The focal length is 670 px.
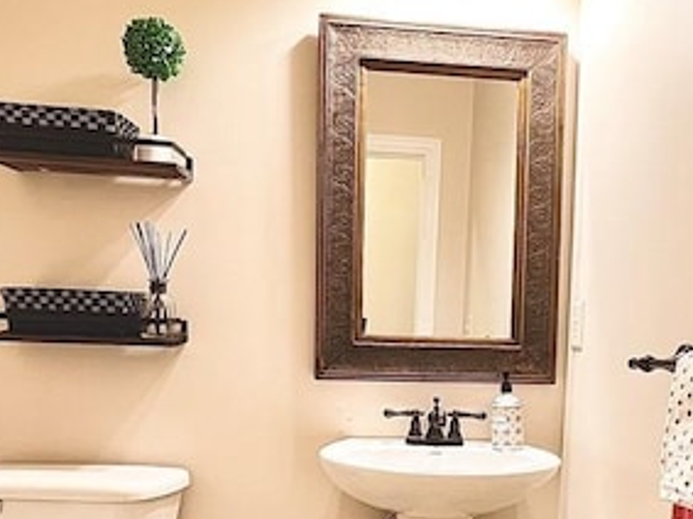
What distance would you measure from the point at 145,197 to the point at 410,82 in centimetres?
71

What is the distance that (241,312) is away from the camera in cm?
170

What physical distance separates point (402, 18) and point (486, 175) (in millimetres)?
437

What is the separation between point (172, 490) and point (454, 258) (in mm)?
874

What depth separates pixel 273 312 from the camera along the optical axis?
1.70 m

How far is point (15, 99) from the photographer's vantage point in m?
1.77

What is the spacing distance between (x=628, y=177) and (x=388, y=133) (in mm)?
611

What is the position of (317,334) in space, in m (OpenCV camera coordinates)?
(-0.06, 0.19, 1.67)

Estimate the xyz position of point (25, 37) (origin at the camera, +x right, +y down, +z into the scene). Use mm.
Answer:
(-740, -508, 1780)

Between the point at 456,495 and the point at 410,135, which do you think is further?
the point at 410,135

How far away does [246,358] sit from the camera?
170cm

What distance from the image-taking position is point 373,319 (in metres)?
1.68

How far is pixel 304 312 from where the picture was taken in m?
1.70

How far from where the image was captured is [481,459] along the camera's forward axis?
4.78ft

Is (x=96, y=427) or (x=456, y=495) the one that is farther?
(x=96, y=427)

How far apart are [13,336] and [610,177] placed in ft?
4.49

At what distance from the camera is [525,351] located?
165 centimetres

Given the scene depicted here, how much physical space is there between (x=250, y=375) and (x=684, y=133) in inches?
44.1

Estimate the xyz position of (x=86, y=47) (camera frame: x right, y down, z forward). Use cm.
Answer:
(-60, -49, 177)

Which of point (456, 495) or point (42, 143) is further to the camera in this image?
point (42, 143)

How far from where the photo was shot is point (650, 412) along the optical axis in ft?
3.80
